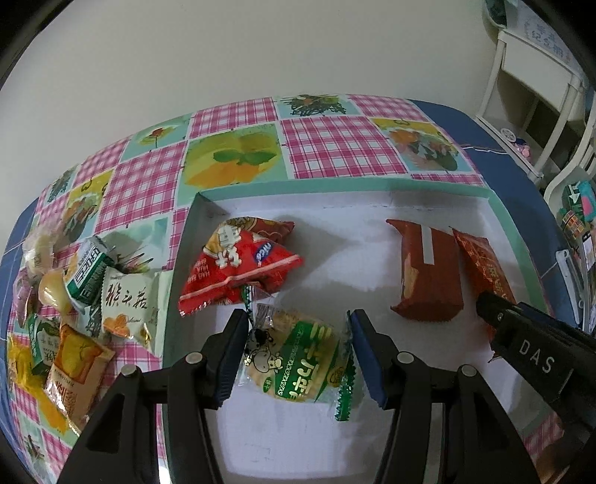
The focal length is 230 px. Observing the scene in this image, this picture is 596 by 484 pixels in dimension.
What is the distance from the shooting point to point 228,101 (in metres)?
0.295

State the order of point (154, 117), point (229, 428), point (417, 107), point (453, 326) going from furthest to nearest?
point (417, 107) > point (154, 117) > point (453, 326) > point (229, 428)

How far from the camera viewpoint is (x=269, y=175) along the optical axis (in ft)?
0.697

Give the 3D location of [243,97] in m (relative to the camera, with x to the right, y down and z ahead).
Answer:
(-0.085, -0.253, 0.296)

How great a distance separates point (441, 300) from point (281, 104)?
0.320 metres

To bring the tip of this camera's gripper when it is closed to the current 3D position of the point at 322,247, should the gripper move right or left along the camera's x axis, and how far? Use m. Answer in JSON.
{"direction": "right", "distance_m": 0.019}

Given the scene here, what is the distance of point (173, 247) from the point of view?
182 mm

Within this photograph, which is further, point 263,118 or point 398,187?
point 263,118

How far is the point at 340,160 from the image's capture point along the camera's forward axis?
0.221 meters

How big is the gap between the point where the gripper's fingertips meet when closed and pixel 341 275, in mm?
48

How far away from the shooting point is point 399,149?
23.3 centimetres

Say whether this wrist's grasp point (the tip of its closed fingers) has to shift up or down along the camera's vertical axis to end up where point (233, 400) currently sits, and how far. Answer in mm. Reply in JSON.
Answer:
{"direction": "down", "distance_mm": 56}

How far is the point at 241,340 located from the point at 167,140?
30.3cm

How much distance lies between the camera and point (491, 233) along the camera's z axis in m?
0.173

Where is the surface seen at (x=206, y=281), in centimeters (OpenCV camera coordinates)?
(-5.0, 1.4, 12.1)

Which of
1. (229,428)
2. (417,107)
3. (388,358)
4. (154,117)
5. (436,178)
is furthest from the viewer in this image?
(417,107)

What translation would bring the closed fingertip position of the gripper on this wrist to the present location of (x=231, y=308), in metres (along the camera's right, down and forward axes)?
(-0.045, 0.001, 0.020)

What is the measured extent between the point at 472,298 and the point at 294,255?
149mm

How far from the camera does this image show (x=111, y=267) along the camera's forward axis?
0.161 meters

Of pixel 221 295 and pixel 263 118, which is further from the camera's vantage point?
pixel 263 118

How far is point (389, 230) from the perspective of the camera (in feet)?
0.581

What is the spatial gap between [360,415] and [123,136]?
0.493m

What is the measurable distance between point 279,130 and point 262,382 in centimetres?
26.2

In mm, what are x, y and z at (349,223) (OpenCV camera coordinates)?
(43, -26, 181)

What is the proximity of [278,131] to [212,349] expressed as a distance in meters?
0.251

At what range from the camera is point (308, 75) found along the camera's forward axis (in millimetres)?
284

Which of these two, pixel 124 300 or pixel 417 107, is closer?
pixel 124 300
